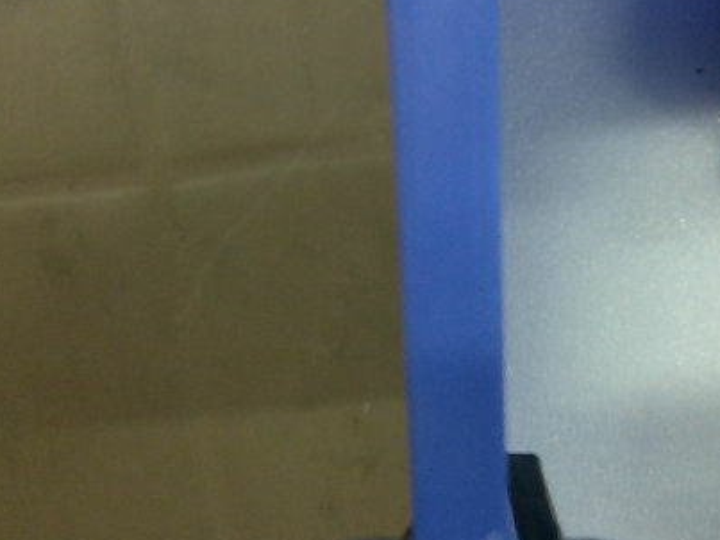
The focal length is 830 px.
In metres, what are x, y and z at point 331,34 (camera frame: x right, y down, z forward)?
(-0.012, -0.094, 0.328)

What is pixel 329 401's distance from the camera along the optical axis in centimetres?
37.7

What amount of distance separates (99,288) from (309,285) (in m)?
0.089

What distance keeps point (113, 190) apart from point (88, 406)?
0.099 metres

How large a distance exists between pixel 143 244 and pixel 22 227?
1.97 inches

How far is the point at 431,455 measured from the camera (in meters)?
0.099

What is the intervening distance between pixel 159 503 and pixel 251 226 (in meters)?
0.139

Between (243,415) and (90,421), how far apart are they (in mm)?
68

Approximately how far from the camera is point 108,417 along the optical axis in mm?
382

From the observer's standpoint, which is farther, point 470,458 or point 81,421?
point 81,421

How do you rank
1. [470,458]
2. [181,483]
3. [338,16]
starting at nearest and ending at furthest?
[470,458] < [338,16] < [181,483]

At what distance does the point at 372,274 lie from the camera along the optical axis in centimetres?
35.8

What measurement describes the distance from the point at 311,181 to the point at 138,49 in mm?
86

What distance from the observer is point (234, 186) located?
348 millimetres

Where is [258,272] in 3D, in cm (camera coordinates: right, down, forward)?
(-4.3, 0.1, 36.0)

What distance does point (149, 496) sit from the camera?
0.394 meters

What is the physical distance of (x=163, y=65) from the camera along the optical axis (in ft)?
1.095

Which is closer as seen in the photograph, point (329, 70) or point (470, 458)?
point (470, 458)

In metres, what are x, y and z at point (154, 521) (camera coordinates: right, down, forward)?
(-0.094, 0.115, 0.397)

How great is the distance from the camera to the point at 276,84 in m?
0.335

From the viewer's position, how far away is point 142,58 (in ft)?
1.093

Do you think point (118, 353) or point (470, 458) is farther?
point (118, 353)

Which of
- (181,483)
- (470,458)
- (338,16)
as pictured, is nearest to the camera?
(470,458)
